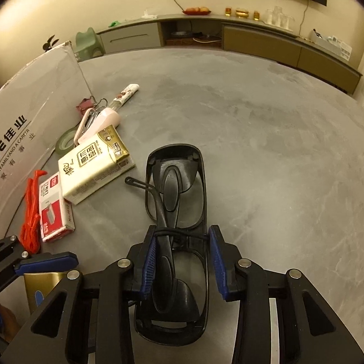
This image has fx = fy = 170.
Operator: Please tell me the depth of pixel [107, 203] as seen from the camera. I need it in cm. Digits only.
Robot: 14.8
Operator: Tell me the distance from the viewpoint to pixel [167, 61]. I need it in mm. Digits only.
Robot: 291
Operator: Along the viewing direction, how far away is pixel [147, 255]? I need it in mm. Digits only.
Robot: 80
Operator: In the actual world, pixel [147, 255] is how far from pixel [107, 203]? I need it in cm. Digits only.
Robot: 8.7
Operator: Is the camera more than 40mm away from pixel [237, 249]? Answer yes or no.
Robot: yes
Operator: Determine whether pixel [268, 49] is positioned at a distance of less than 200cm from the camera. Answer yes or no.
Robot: yes
